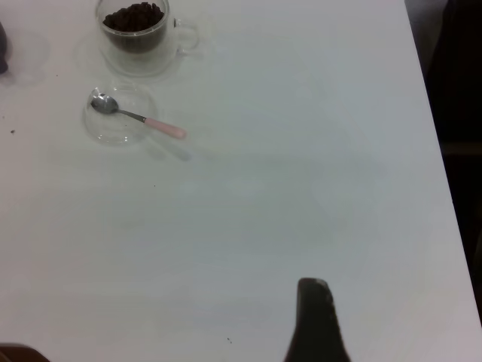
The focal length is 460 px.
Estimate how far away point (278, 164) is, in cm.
54.1
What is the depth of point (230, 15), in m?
0.658
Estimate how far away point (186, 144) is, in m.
0.550
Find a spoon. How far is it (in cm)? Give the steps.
Location: (102, 103)
Edges: (92, 98), (181, 139)
Size in pixels = sqrt((181 - 92)^2 + (139 - 98)^2) = 98 px
Real size ≈ 12.3 cm
Depth = focal length * real size / size in pixels = 460 * 12.3 / 98 = 57.7 cm
